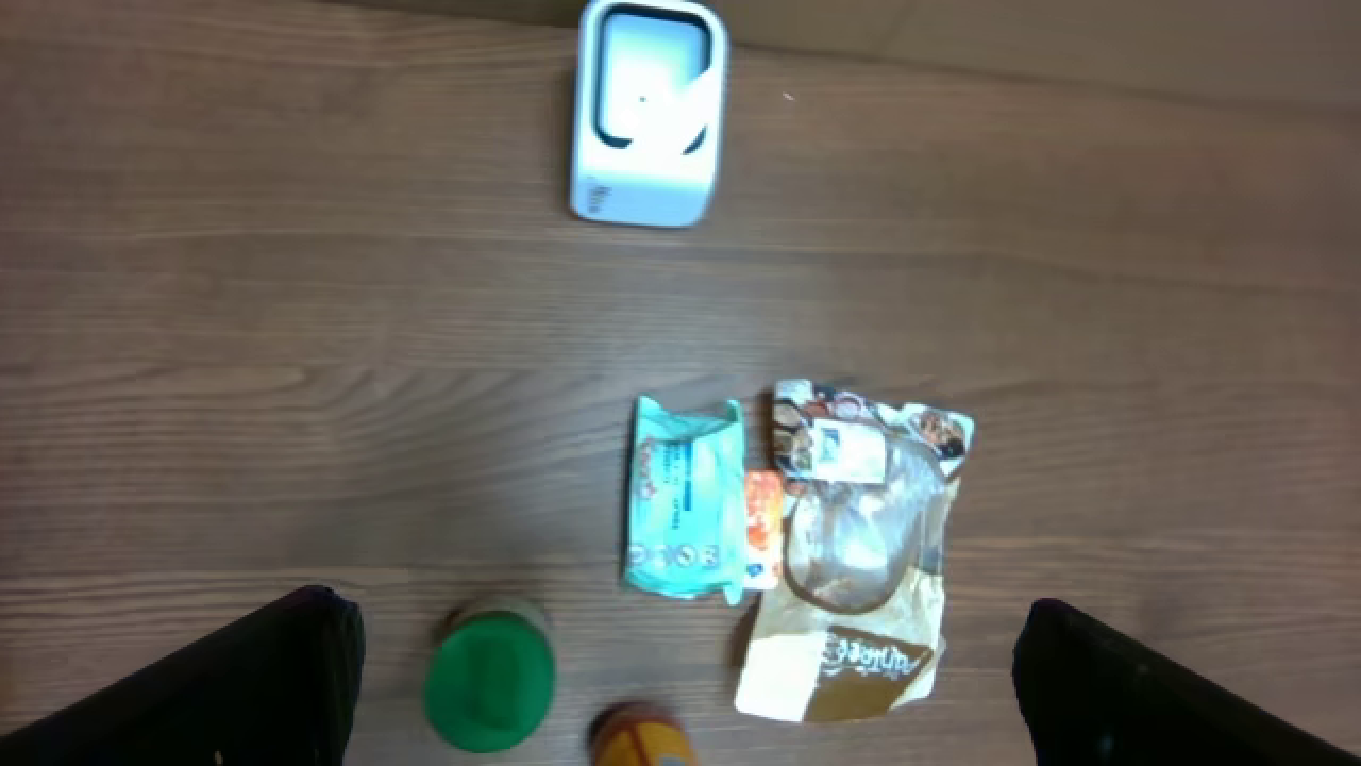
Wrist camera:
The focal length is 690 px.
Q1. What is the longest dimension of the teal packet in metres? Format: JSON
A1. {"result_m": 0.116}

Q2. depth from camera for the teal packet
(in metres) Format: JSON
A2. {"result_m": 0.433}

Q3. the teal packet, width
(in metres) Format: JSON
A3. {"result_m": 0.071}

